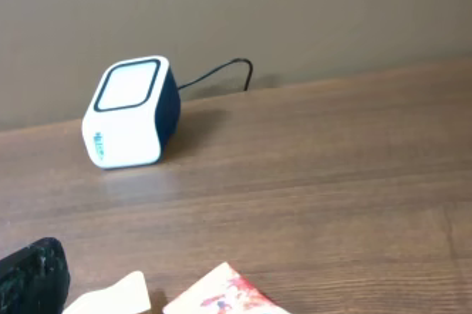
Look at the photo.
The white barcode scanner at column 131, row 117 lies at roughly 503 mm from the camera.
To grasp the white barcode scanner at column 131, row 117, the gripper must open about 107 mm.
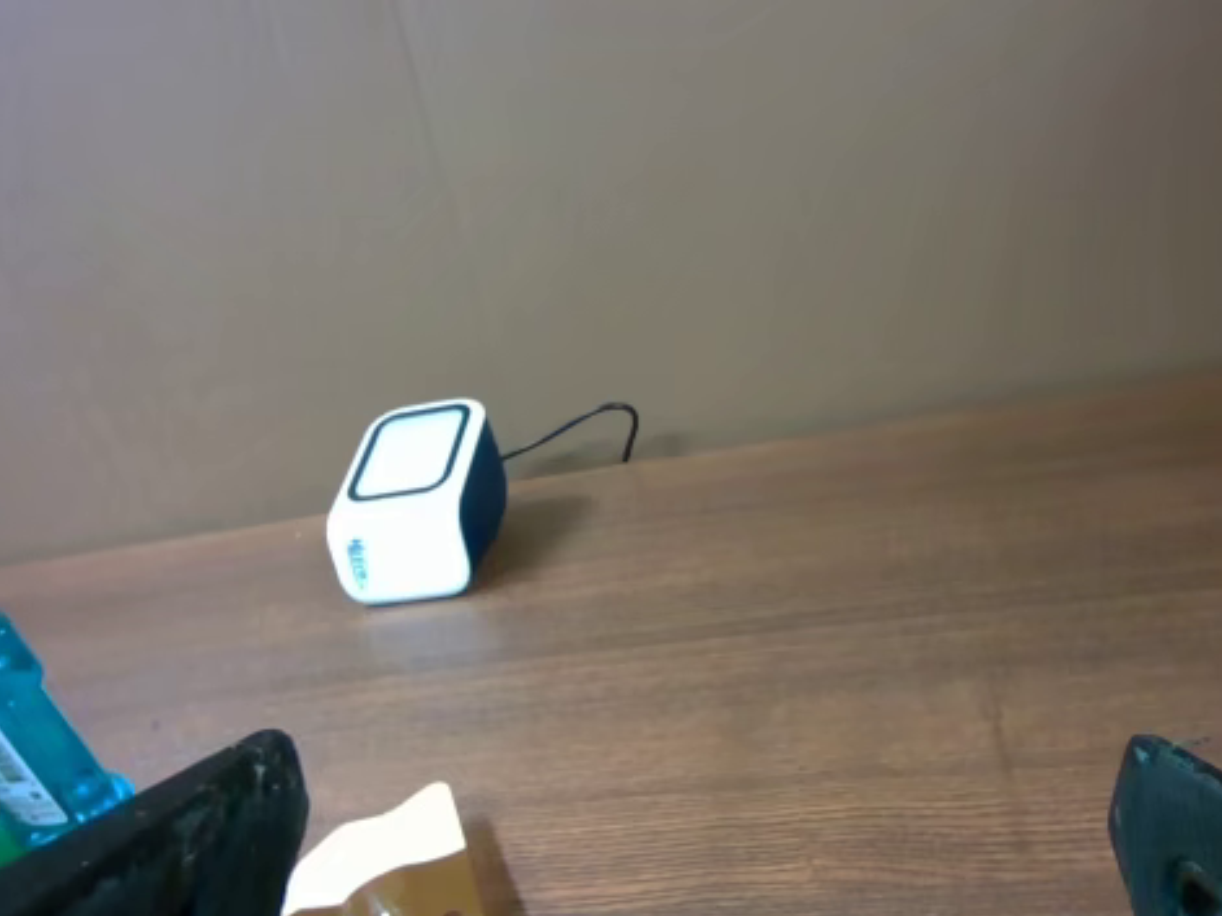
The white cube-shaped scanner at column 413, row 522 lies at roughly 501 mm from the camera.
To grasp the white cube-shaped scanner at column 413, row 522, the gripper must open about 108 mm.
